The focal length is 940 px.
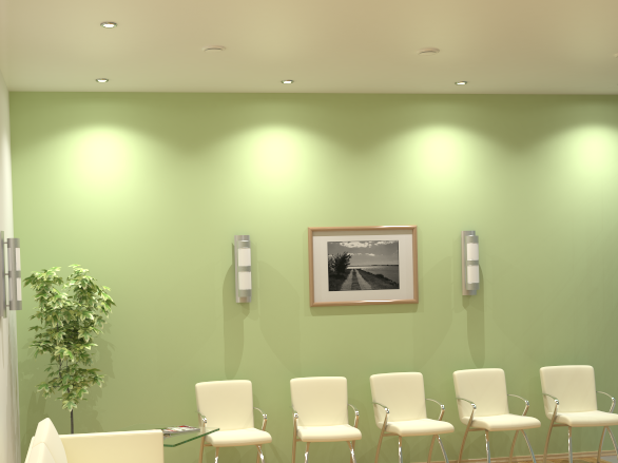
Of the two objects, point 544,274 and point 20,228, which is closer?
point 20,228

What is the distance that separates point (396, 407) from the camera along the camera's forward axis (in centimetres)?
813

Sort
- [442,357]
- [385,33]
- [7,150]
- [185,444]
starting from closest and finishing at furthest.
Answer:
[385,33]
[7,150]
[185,444]
[442,357]

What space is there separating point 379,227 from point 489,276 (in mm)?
1143

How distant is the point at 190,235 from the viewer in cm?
798

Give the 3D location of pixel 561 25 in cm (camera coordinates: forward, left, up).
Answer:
(634, -163, 133)

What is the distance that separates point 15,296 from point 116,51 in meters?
1.83

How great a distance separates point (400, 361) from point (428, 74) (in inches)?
98.9

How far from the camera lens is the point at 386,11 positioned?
5783 millimetres

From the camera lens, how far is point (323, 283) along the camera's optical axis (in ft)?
27.1

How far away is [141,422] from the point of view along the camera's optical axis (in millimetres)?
7809

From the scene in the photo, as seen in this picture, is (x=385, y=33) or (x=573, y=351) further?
(x=573, y=351)

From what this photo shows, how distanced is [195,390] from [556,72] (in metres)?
3.93

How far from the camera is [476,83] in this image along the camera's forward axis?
26.9 ft

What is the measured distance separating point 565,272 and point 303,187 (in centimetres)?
259

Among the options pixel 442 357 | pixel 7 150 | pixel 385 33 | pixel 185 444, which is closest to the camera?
pixel 385 33

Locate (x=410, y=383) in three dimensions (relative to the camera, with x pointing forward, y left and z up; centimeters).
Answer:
(823, -89, -133)

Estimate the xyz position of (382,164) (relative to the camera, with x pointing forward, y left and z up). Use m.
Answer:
(8.43, -0.64, 0.59)

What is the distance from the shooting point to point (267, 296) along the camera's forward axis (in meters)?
8.12

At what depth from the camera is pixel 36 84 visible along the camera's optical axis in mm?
7468

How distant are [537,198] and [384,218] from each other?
1.47 meters

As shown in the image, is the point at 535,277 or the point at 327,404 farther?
the point at 535,277

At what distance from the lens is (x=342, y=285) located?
8.29 m
